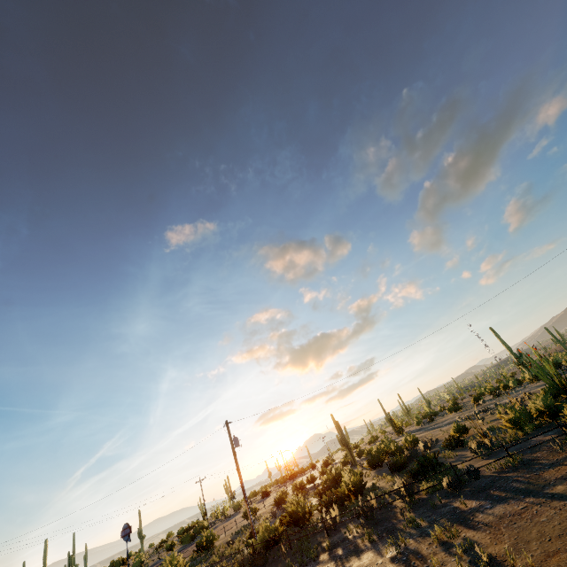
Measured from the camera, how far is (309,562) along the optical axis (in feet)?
43.8

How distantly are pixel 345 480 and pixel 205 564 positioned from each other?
41.0 feet

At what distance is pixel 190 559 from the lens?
26.8 m

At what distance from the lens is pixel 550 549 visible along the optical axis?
22.5 ft

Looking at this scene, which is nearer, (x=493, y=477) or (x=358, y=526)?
(x=493, y=477)

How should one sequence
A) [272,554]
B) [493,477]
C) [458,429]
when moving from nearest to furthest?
[493,477], [272,554], [458,429]

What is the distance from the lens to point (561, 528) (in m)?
7.45

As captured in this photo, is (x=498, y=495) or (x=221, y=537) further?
(x=221, y=537)

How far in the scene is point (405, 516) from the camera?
44.4 ft

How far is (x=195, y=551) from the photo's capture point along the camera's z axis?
27547 mm

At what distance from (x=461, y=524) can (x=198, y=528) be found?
52950mm

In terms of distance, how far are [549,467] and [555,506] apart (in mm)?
4270

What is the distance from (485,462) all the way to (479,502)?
255 inches

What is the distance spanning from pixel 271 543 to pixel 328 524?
4066 millimetres

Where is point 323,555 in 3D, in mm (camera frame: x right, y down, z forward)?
(1888, 12762, 13281)

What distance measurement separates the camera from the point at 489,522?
9492mm

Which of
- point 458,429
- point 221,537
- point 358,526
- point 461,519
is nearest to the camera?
point 461,519

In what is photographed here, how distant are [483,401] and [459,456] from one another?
3920 cm

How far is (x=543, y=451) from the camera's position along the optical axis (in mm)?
13773

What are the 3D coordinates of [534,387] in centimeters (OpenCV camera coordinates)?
(3682, 1526, 4156)

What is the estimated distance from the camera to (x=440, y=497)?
1329cm

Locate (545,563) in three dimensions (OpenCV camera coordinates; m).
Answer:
(5.96, 6.39, 6.46)

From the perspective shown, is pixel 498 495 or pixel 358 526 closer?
pixel 498 495
